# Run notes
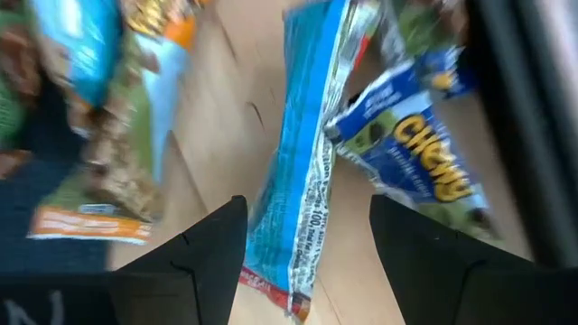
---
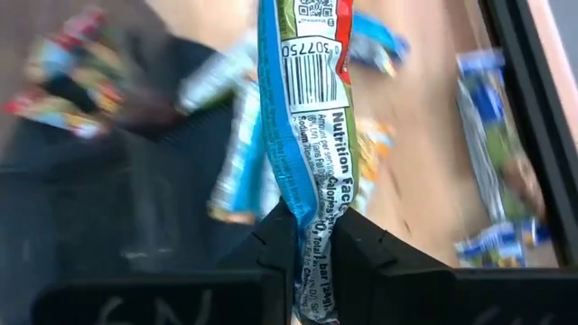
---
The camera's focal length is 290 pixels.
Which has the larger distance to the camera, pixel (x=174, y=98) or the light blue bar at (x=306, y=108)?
pixel (x=174, y=98)
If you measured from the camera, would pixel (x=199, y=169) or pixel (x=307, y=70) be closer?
pixel (x=307, y=70)
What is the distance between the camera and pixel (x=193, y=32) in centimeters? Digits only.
28.8
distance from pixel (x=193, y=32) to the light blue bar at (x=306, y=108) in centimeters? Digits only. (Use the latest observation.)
25.3
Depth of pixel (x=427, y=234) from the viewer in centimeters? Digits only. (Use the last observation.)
21.7
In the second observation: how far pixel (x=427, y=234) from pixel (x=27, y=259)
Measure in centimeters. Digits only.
36.2
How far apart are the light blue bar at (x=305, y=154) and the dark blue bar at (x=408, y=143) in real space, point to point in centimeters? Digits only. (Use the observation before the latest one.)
3.7
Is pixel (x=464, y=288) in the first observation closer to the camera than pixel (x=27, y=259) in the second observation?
Yep
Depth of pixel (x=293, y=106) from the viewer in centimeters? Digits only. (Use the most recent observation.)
8.3
